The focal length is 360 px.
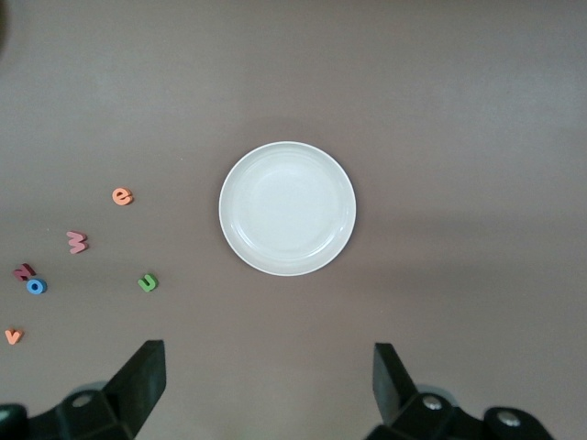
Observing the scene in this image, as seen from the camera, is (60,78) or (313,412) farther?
(313,412)

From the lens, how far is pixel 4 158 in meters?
0.525

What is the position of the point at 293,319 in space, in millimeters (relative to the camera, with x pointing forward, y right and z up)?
(575, -5, -159)

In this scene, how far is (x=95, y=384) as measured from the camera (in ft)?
1.985

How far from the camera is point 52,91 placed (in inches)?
19.87

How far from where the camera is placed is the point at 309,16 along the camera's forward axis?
1.581ft

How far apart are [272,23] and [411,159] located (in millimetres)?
274

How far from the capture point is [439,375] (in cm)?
59.3

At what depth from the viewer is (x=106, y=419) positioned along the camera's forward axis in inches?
3.93

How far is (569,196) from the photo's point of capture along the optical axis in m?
0.530

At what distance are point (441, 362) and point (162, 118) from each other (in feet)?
1.922

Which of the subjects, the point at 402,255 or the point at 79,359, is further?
the point at 79,359

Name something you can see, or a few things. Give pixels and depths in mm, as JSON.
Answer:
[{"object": "beige plate", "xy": [287, 209], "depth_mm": 534}]

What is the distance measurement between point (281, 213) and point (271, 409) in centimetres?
34.7

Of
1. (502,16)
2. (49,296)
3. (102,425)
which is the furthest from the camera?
(49,296)

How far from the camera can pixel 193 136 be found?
0.517m

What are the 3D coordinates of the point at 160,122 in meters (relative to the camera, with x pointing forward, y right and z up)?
(0.513, -0.197, 0.144)

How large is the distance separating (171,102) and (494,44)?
460 millimetres
